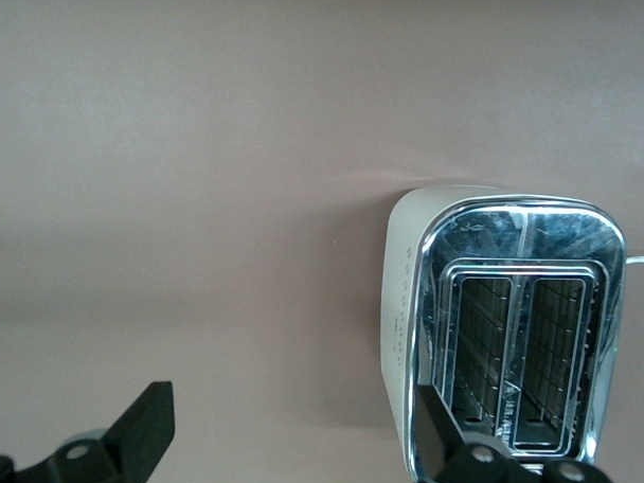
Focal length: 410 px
Question: I'm checking: the point at (x=137, y=368) further than 200 millimetres from the camera?
A: No
B: Yes
Answer: B

Question: I'm checking: the point at (x=571, y=364) further than 400 millimetres from the camera?
A: No
B: Yes
Answer: A

Question: I'm checking: the point at (x=560, y=41) further than 200 millimetres from the camera?
A: Yes
B: No
Answer: A

Question: I'm checking: the point at (x=630, y=343) further than 400 millimetres from the camera?
A: No
B: Yes
Answer: B

Question: I'm checking: the point at (x=615, y=141) further than 700 millimetres from the camera?
A: No
B: Yes
Answer: A

Question: I'm checking: the point at (x=176, y=388) further than 900 millimetres from the camera?
A: No
B: Yes
Answer: A

Question: Give an estimate of the distance between the point at (x=560, y=41) and the point at (x=571, y=364).
A: 164 millimetres
B: 334 millimetres
C: 81 millimetres
Answer: B

Question: how far between the point at (x=532, y=261) and the point at (x=615, y=141)
A: 272 millimetres
B: 489 millimetres
C: 880 millimetres
Answer: A

